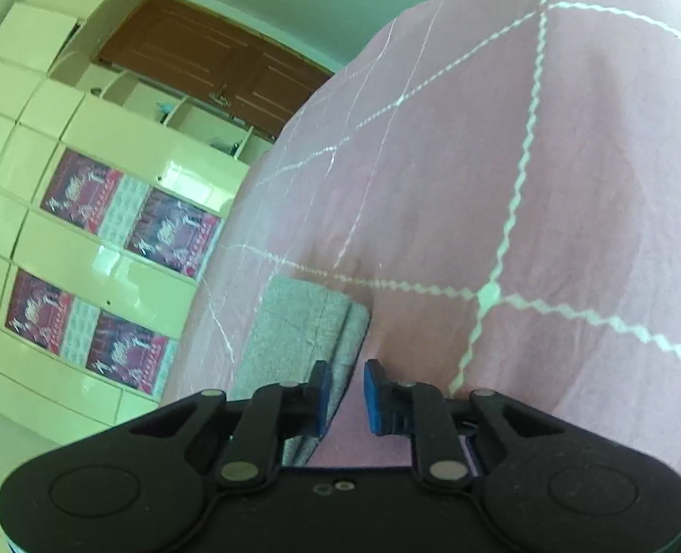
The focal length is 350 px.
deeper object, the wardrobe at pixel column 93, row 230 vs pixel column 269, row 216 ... wardrobe at pixel column 93, row 230
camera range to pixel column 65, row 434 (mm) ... 1578
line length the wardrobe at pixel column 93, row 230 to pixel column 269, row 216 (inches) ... 66.8
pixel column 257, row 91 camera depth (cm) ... 237.4
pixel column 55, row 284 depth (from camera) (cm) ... 156.5
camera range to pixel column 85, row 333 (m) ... 1.656
